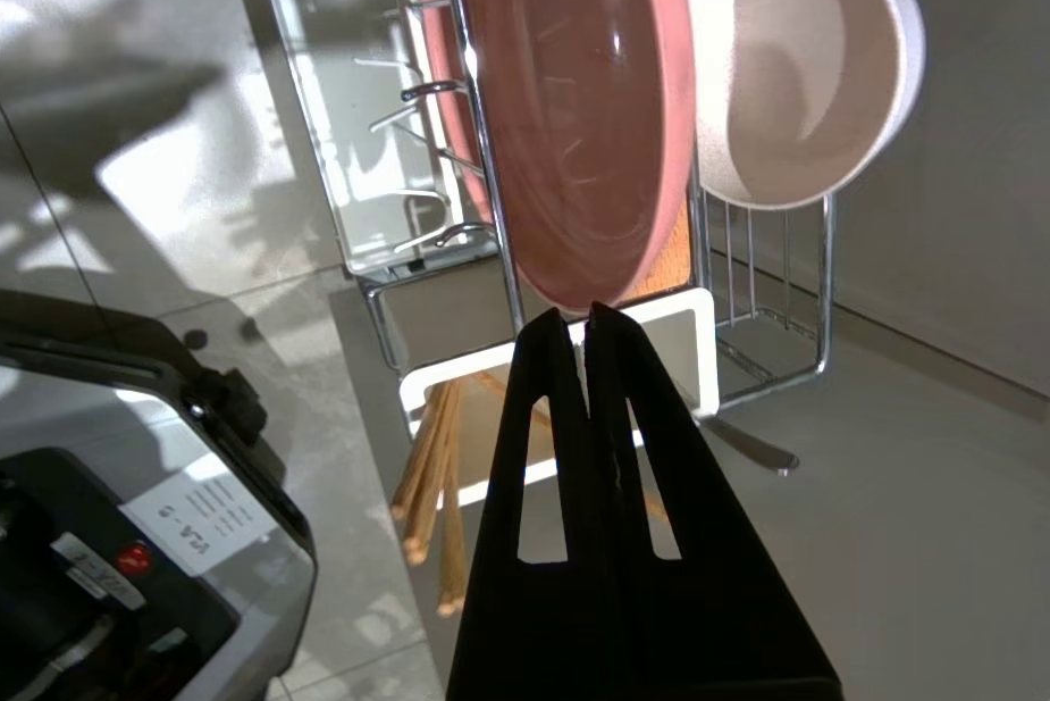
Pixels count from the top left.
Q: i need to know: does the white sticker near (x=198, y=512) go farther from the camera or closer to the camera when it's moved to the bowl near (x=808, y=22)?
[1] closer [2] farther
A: [1]
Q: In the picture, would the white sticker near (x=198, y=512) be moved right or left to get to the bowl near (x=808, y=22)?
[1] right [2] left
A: [1]
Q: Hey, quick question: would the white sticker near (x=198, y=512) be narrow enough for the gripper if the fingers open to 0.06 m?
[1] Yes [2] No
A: [2]
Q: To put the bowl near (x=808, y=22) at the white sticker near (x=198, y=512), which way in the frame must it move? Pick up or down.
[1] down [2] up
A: [1]
